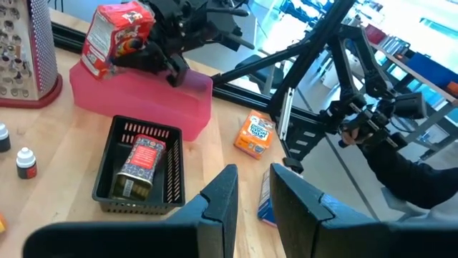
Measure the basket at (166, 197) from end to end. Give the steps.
True span: about 14.3 cm
Edges: (135, 213), (153, 123)
Span in pixels = sqrt((153 - 135)^2 + (213 - 123)^2) = 92 px
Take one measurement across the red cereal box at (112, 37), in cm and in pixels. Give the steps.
True span: about 7.5 cm
Edges: (90, 26), (136, 50)
Span in pixels = sqrt((136 - 90)^2 + (50 - 26)^2) = 52 px
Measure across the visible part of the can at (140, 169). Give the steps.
True span: about 4.0 cm
Edges: (123, 164), (153, 174)
Span in pixels = sqrt((153 - 123)^2 + (174 - 164)^2) = 32 px
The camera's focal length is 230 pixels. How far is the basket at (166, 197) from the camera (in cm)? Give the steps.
Distance = focal length * true span / span in pixels = 230 * 14.3 / 92 = 35.8 cm
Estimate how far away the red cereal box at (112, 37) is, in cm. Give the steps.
Distance = focal length * true span / span in pixels = 230 * 7.5 / 52 = 33.2 cm
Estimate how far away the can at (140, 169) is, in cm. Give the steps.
Distance = focal length * true span / span in pixels = 230 * 4.0 / 32 = 28.8 cm
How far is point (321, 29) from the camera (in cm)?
57.1
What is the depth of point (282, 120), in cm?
66.0
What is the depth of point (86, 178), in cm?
32.9
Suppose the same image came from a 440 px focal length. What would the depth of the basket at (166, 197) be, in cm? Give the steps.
Distance = focal length * true span / span in pixels = 440 * 14.3 / 92 = 68.4 cm
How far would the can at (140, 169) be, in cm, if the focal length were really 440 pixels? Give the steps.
Distance = focal length * true span / span in pixels = 440 * 4.0 / 32 = 55.0 cm
